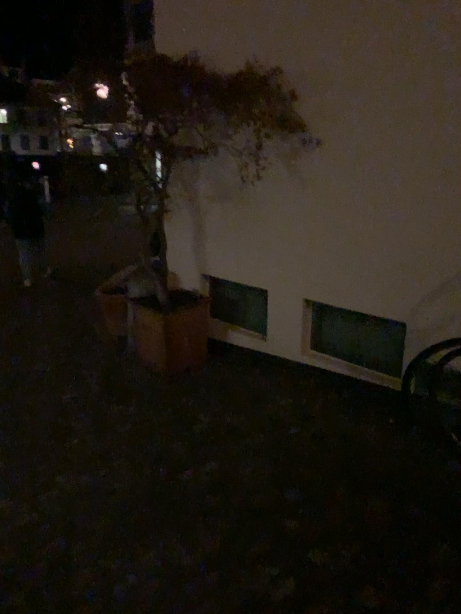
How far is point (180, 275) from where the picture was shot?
4.52m

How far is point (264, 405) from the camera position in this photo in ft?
11.0

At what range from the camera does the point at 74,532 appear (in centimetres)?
215

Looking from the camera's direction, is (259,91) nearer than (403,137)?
No

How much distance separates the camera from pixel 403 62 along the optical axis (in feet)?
8.93

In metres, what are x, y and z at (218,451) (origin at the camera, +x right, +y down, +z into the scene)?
(-0.06, 0.85, 2.81)

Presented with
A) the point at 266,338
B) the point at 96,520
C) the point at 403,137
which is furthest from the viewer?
the point at 266,338

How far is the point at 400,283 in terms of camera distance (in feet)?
9.85

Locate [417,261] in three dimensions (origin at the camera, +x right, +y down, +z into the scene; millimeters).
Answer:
(1089, -225, 2895)

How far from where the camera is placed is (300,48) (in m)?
3.17

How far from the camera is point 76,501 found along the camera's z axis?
2.37m

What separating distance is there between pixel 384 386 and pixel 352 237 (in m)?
1.02

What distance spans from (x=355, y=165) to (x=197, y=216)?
1.58 metres

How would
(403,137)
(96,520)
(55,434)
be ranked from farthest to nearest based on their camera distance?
(55,434) → (403,137) → (96,520)

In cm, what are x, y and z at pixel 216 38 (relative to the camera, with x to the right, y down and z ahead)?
(-10, -193, 368)

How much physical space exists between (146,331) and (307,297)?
1298 mm

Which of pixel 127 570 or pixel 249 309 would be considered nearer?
pixel 127 570

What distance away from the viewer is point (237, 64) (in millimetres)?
3576

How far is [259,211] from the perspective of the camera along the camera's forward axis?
3.73 metres

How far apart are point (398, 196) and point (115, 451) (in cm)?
219

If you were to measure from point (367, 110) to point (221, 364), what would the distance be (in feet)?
7.27

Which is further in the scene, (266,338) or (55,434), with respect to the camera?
(266,338)

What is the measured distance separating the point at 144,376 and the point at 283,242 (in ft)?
5.06
